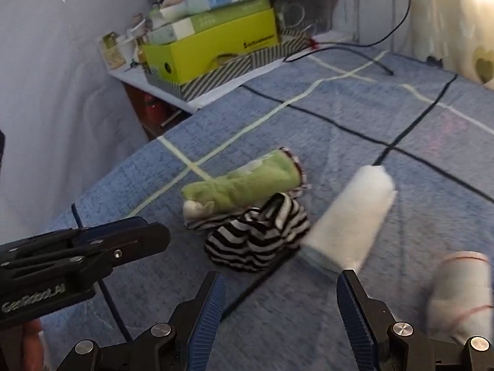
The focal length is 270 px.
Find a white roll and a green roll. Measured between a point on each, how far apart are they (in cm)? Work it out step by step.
White roll: at (350, 224), depth ≈ 20.3 cm
Green roll: at (245, 183), depth ≈ 22.2 cm
Difference in the image plane ≈ 8.9 cm
Depth difference = 22.2 - 20.3 = 1.9 cm
Distance = sqrt(difference in the image plane^2 + depth difference^2) = sqrt(8.9^2 + 1.9^2) = 9.1 cm
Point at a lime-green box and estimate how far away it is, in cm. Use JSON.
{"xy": [213, 48], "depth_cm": 45.7}
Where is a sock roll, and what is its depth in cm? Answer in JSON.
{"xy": [462, 295], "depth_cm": 13.3}
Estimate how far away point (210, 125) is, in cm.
35.6
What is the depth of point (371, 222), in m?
0.206
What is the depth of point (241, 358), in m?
0.166
